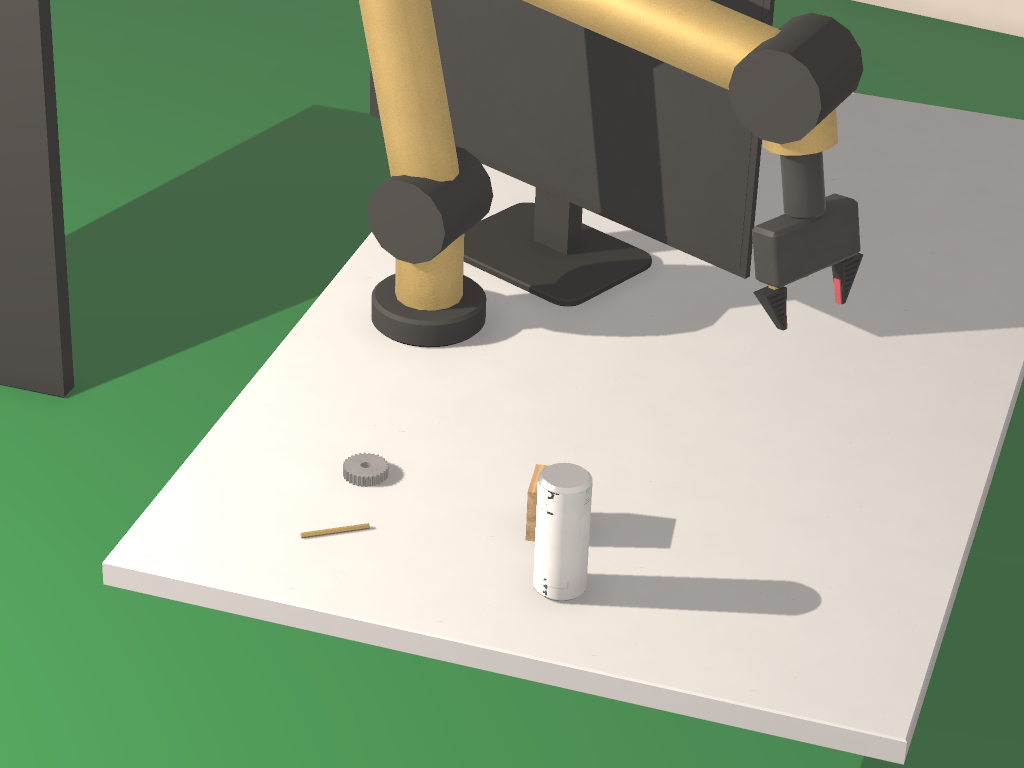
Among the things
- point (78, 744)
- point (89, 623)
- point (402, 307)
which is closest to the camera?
point (402, 307)

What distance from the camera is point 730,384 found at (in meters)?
2.94

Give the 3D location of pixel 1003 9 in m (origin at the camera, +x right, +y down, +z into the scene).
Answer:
(1.018, -0.776, 5.395)

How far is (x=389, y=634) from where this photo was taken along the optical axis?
2.54 metres

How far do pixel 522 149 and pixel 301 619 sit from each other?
807mm

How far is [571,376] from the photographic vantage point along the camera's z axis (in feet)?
9.67

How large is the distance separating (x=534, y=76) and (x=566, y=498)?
747 mm

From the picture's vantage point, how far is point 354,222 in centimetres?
459.8

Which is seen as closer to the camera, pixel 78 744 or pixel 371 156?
pixel 78 744

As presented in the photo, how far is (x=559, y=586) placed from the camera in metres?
2.56

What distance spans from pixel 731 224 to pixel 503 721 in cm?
81.3

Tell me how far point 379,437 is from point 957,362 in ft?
2.25

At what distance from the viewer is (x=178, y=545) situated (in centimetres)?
263.6

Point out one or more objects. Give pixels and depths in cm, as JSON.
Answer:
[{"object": "monitor", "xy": [592, 148], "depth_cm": 306.2}]

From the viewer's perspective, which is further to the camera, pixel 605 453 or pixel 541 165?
pixel 541 165

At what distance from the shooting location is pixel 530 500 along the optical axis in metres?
2.64

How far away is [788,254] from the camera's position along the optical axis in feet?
8.88

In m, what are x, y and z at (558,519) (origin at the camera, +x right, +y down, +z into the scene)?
(0.045, 0.131, 2.521)
